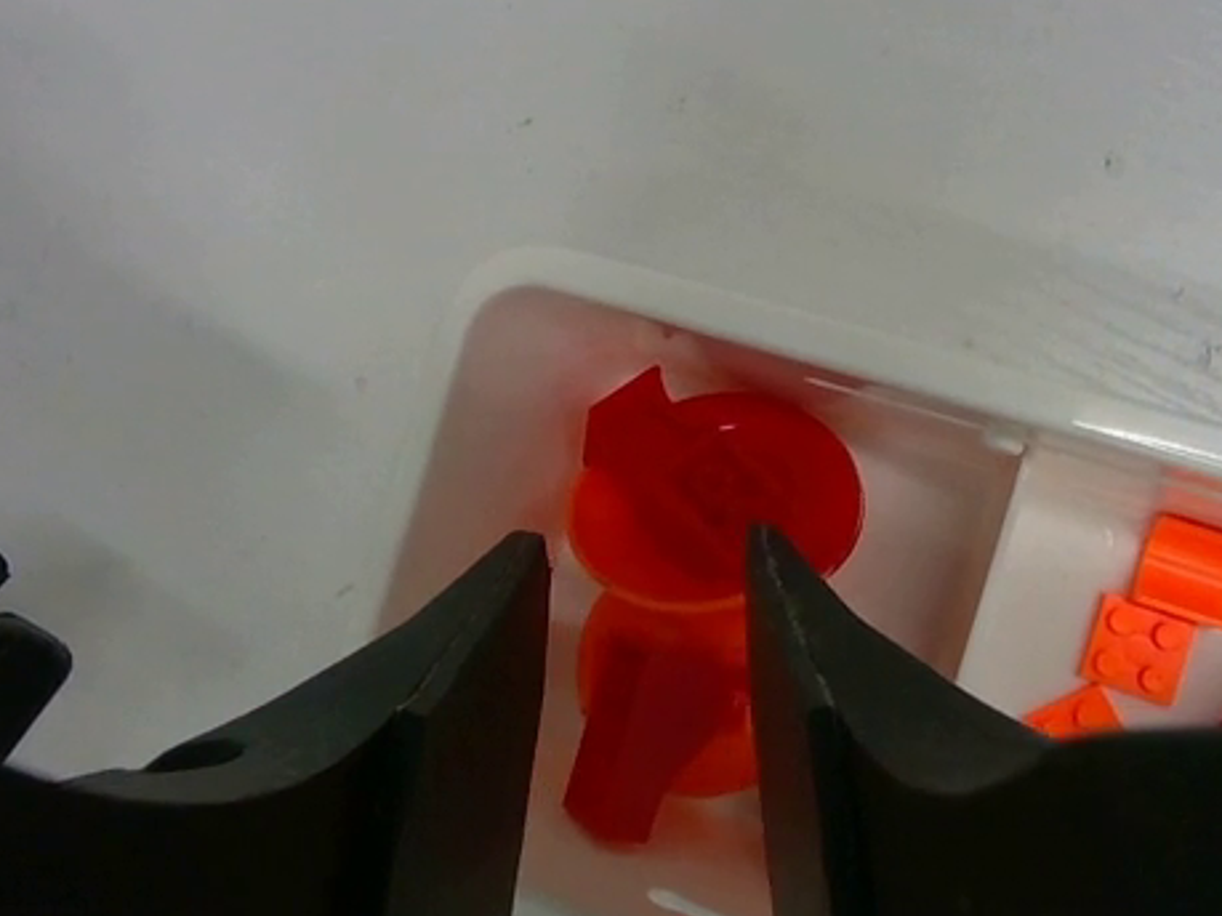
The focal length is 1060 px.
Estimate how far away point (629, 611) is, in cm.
18.6
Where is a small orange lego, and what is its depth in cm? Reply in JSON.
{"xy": [1140, 648], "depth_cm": 18.7}
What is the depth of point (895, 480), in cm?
20.2
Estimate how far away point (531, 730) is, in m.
0.131
